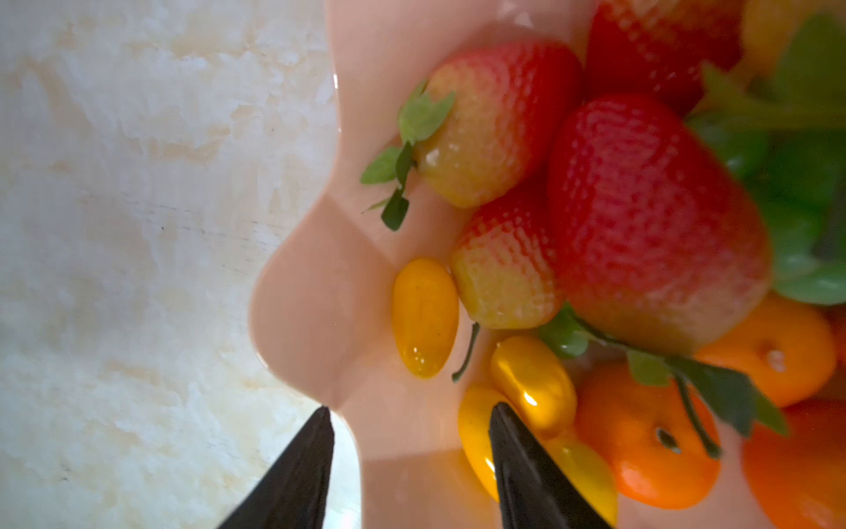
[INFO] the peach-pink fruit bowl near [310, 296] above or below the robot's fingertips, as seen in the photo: above
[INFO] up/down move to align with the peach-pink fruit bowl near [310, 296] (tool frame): up: 0.034 meters
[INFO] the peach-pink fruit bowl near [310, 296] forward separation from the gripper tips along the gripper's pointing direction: 0.018 meters
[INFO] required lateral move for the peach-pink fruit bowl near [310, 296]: left
